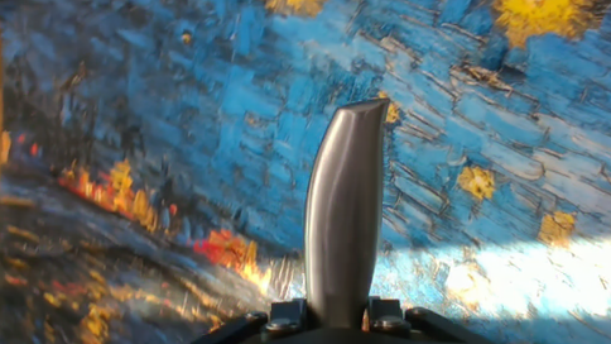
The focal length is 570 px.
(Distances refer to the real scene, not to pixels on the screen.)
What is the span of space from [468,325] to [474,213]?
79mm

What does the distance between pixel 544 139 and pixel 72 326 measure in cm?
52.8

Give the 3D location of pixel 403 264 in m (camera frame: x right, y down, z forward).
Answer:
(0.069, 0.066, 0.402)

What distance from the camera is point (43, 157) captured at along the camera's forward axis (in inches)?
23.90

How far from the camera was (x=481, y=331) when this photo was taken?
0.379 m

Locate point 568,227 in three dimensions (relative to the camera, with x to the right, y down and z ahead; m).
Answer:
(0.157, 0.033, 0.333)

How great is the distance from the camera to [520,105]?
0.336m

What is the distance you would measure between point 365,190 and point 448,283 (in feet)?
0.858

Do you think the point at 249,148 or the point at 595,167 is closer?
the point at 595,167

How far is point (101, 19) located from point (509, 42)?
14.28 inches

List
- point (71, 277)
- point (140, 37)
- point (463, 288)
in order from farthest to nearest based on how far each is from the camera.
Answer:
1. point (71, 277)
2. point (140, 37)
3. point (463, 288)

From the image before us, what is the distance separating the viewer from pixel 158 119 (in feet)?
1.669

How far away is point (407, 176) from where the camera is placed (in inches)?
15.27

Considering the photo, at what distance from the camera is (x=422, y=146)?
378 millimetres

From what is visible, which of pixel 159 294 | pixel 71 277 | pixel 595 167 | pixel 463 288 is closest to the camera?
pixel 595 167

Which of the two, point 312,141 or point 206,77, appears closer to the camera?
point 312,141

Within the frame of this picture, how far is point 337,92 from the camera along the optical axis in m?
0.405

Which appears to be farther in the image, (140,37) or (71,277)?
(71,277)

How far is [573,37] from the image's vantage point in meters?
0.314

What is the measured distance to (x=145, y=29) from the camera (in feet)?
1.626

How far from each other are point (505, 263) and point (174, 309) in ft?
1.037

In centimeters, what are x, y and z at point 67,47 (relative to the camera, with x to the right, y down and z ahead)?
(-22.4, -11.8, 55.5)

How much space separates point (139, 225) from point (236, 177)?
133 millimetres
